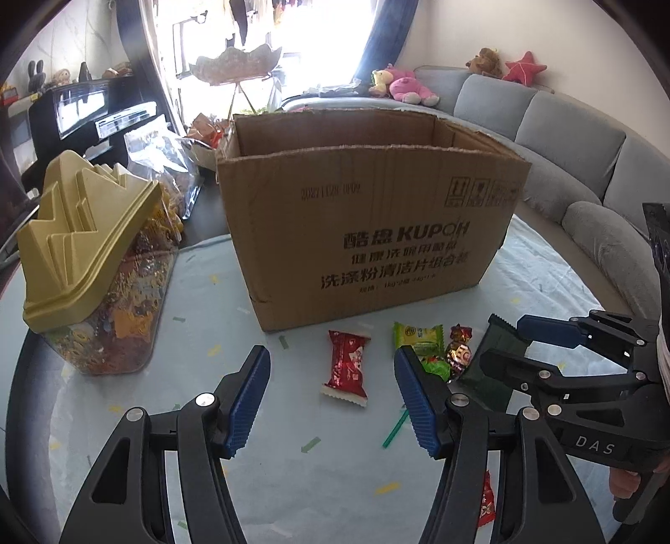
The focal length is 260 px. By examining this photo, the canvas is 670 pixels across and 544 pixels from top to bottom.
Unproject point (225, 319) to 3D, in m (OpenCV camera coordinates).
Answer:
(-0.100, 0.033, 0.226)

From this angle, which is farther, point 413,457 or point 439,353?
point 439,353

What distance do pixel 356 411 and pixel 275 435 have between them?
0.060 meters

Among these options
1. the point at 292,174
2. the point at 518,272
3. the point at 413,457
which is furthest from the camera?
the point at 518,272

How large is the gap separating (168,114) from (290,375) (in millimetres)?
2560

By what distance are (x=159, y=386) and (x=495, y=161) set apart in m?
0.315

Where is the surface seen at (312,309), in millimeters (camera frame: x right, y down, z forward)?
(-15, 20, 204)

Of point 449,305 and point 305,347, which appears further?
point 449,305

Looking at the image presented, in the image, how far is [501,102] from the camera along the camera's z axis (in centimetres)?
113.0

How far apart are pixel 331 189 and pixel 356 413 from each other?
148 mm

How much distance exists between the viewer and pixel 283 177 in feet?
0.392

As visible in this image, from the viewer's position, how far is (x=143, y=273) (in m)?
0.205

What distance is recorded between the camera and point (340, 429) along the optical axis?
0.158 m

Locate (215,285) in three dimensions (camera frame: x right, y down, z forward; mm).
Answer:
(-124, 1, 256)

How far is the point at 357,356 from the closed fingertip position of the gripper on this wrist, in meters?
0.057

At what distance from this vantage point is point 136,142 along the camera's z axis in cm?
27.3

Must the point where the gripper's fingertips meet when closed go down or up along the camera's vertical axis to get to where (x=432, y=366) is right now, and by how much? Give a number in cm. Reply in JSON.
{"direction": "down", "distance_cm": 2.4}

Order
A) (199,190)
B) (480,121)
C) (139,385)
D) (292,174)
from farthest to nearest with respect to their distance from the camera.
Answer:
(480,121), (199,190), (139,385), (292,174)

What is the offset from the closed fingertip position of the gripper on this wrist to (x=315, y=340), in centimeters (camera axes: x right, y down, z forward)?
(-1.4, 1.2, 8.1)

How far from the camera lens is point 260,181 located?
118 millimetres

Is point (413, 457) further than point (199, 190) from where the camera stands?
No

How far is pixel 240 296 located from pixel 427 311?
0.599 ft

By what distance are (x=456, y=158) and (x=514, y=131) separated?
1.714 meters

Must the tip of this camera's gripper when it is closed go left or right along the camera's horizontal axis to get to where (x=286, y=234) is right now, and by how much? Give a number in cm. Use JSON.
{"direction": "left", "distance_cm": 2.6}

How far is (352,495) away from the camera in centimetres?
12.4

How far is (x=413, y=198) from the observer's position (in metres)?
0.148

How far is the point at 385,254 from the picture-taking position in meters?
0.178
